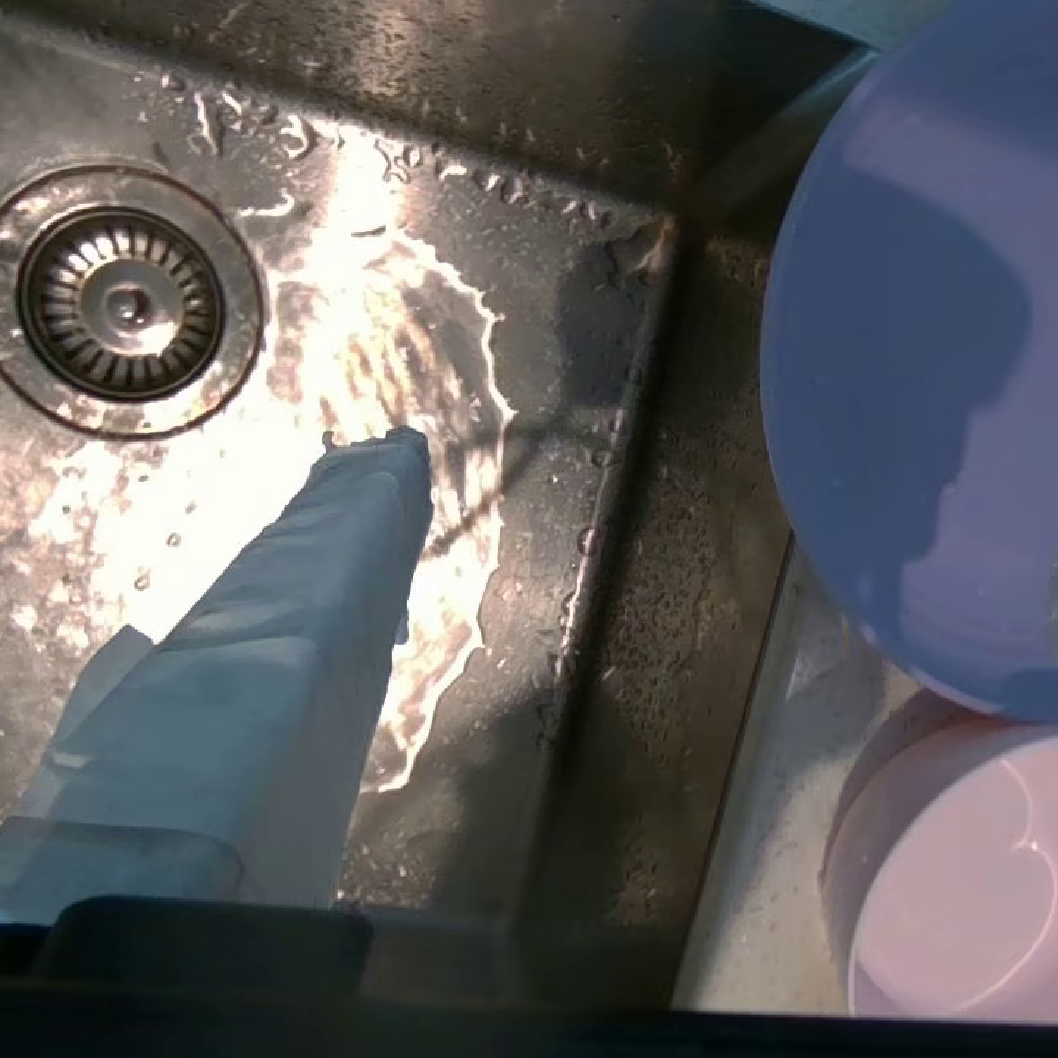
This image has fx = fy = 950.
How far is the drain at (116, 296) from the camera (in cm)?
42.7
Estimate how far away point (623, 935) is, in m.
0.365
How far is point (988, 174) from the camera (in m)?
0.251
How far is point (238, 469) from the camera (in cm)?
45.6
